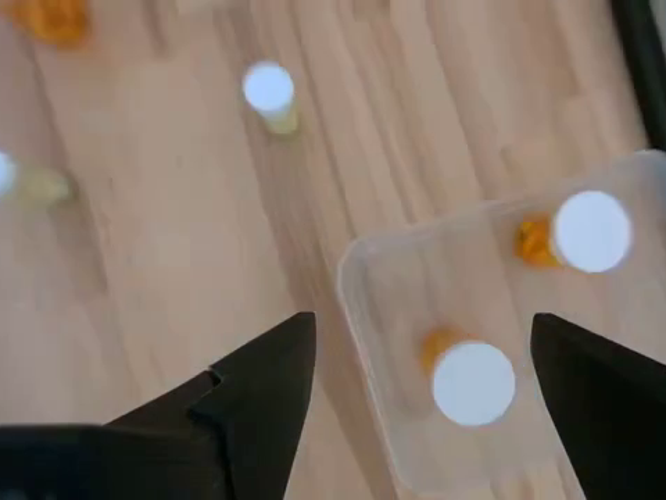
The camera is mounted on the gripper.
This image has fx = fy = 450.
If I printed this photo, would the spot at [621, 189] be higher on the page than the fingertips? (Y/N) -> Y.
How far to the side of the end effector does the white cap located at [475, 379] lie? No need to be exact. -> Should be 0.04 meters right.
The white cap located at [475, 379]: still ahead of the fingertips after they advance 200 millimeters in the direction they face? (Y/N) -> N
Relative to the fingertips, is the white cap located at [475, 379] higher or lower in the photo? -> In the photo, the white cap located at [475, 379] appears lower than the fingertips.
